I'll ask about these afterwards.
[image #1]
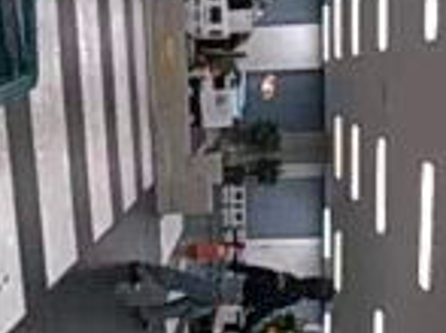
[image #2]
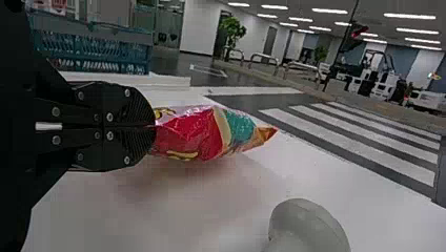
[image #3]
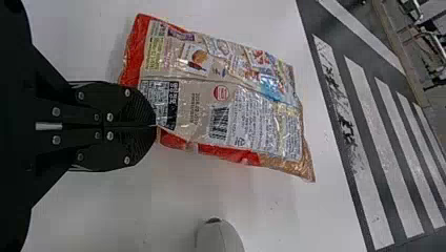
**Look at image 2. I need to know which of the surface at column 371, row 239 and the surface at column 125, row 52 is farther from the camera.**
surface at column 125, row 52

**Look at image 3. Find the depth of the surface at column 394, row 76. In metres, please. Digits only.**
4.51

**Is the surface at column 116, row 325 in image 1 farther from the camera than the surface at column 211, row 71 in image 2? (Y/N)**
N

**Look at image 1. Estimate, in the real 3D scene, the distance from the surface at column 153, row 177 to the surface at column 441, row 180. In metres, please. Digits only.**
2.69

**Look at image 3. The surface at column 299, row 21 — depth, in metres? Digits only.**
0.57

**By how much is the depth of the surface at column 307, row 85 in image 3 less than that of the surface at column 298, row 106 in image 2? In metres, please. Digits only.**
4.00

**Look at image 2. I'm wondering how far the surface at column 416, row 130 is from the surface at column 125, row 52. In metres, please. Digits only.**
5.65

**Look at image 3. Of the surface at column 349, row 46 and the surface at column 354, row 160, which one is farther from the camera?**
surface at column 349, row 46

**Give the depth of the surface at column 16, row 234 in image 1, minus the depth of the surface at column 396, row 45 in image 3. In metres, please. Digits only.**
-2.75

